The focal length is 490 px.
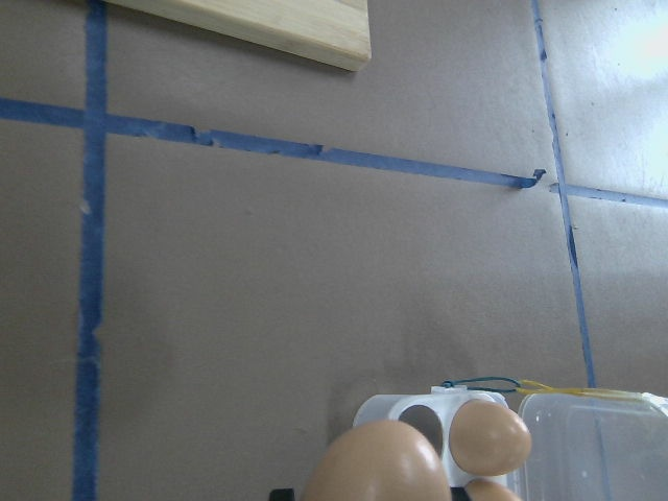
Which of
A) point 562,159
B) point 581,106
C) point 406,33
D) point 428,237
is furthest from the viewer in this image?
point 581,106

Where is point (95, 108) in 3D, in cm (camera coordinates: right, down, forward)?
(-11.9, -7.3, 24.2)

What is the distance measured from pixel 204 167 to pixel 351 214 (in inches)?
3.91

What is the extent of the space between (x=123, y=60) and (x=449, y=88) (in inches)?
9.88

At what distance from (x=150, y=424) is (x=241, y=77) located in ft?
0.651

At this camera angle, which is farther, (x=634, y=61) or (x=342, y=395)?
(x=634, y=61)

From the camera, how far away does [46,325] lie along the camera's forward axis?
8.44 inches

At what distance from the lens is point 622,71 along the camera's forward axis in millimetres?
584

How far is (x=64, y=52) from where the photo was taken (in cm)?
23.8

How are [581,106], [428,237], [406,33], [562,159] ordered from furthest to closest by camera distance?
[581,106] > [562,159] > [406,33] > [428,237]

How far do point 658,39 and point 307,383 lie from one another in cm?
70.2

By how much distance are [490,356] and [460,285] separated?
0.059 meters

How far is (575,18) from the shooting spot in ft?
1.777

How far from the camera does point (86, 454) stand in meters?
0.215

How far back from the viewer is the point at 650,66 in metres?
0.632

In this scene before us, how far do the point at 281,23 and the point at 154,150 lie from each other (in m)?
0.113

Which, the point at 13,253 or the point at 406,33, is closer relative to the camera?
the point at 13,253

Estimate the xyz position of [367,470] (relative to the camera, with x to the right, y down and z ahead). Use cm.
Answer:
(1.1, 6.9, 15.5)

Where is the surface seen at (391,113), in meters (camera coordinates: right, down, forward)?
(0.042, -0.102, 0.355)

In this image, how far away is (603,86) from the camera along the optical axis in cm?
55.1

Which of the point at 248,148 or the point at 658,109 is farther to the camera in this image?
the point at 658,109

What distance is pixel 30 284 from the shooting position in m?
0.214

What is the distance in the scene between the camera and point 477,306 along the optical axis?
0.369m
